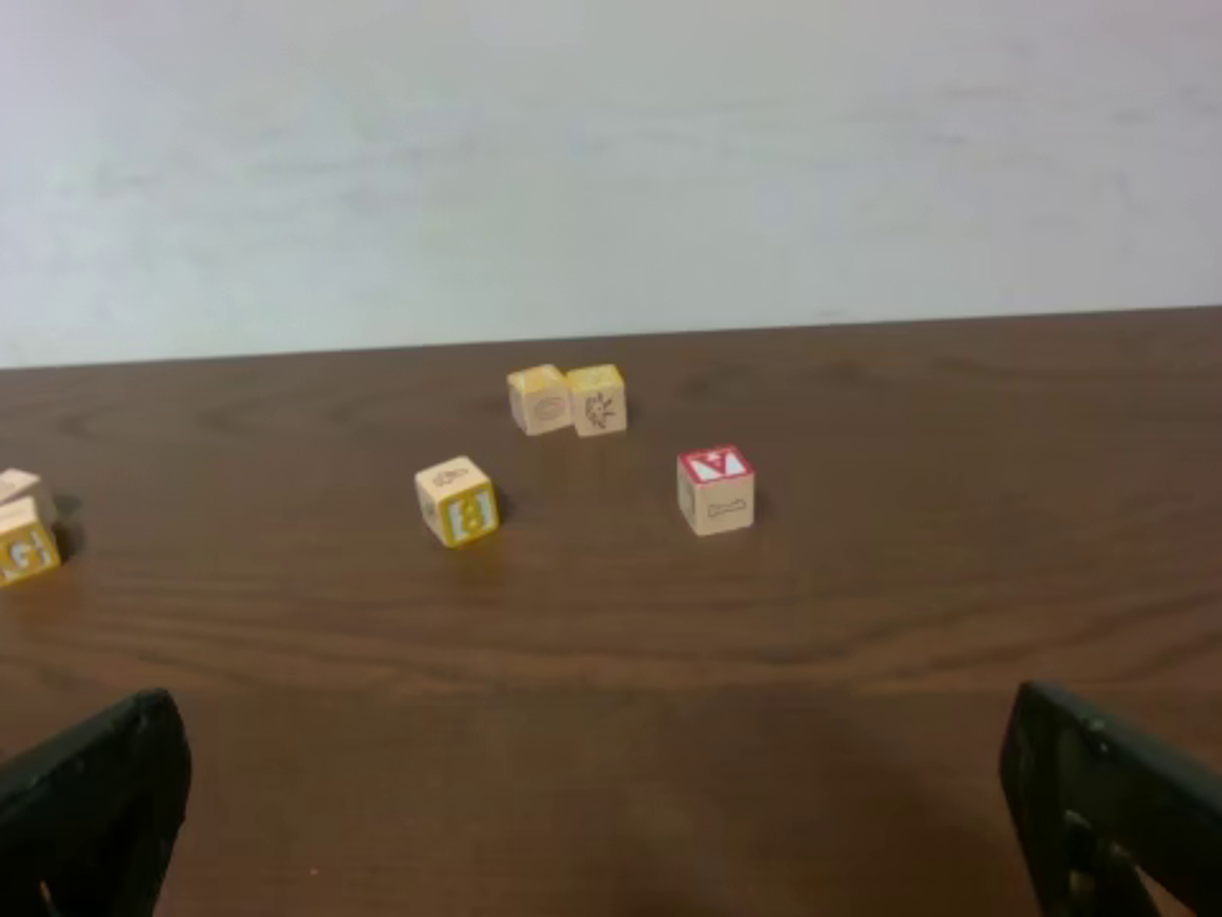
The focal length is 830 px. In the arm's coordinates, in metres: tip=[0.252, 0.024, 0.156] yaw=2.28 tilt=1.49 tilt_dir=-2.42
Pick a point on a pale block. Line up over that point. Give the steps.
Pale block: pixel (16, 546)
Where the gripper would land: below the image
Offset right in the image ~ -0.304 m
Offset up in the image ~ 0.272 m
Image right, in the arm's axes = (cos(yaw), sin(yaw)) = (cos(2.28), sin(2.28)) = (-0.651, 0.759)
Image up, in the arm's axes = (-sin(yaw), cos(yaw)) = (-0.759, -0.651)
Move = offset right * image right + offset up * image up = -0.304 * (-0.651, 0.759) + 0.272 * (-0.759, -0.651) = (-0.009, -0.408) m
Target = tip + move = (0.252, 0.024) + (-0.009, -0.408) = (0.243, -0.384) m
Length of the move = sqrt((-0.009)**2 + (-0.408)**2) = 0.408 m
Lined up to begin with (within 0.02 m)? 0.408 >= 0.02, so no
